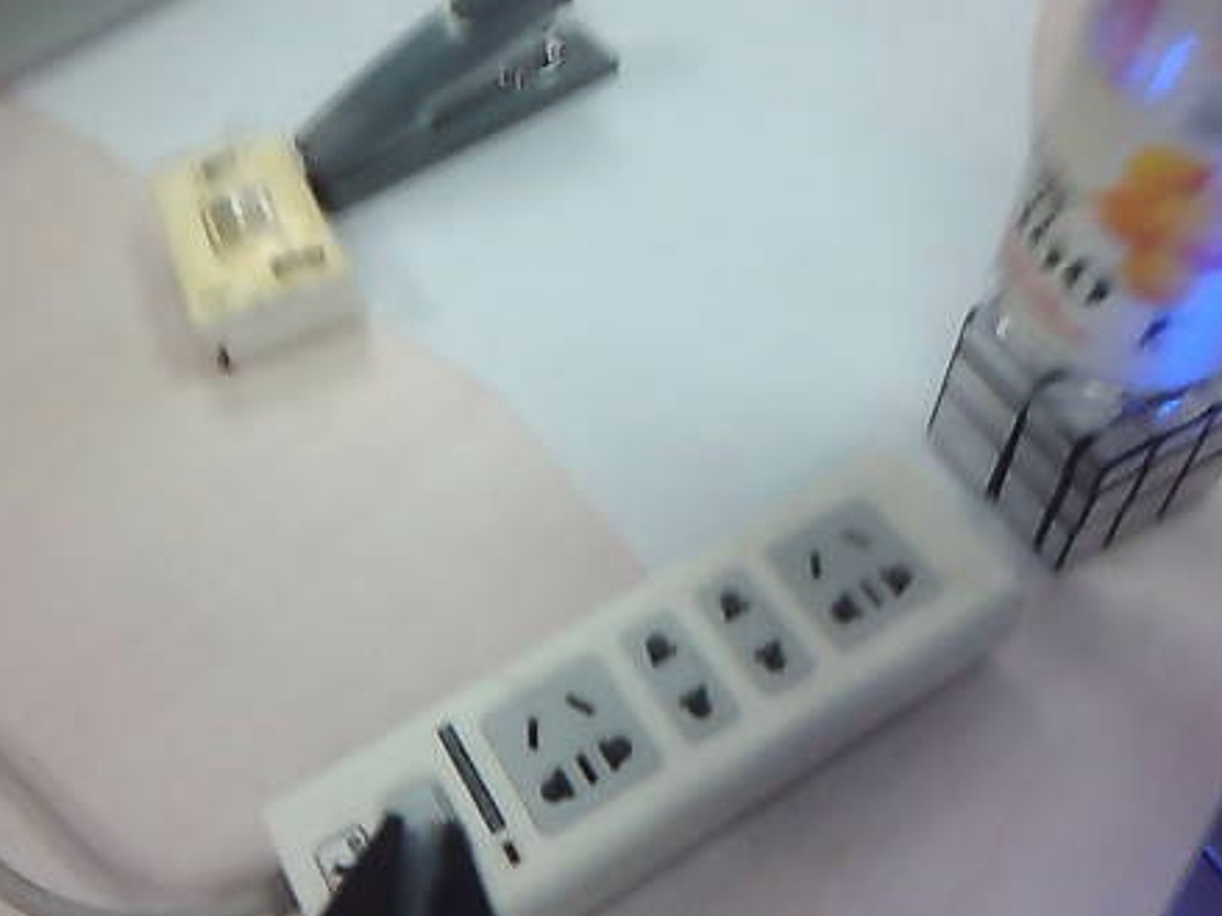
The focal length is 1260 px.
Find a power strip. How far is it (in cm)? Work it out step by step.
Location: (591, 758)
Edge pixels: (586, 620), (711, 831)
Size in the image = sqrt((711 - 586)^2 + (831 - 620)^2) = 245 px
Actual size ≈ 5.9 cm
Depth = focal length * actual size / size in the image = 1260 * 5.9 / 245 = 30.3 cm
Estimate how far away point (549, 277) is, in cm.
45.0
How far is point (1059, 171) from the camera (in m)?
0.285
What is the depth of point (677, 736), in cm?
31.0
